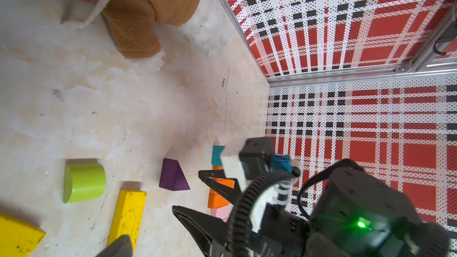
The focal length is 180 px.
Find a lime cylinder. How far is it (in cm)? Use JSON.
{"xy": [84, 176], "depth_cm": 17.2}
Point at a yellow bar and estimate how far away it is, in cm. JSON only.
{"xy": [126, 220], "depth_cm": 21.3}
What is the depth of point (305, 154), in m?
0.701
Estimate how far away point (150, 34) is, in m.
0.188
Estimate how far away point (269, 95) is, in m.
0.804
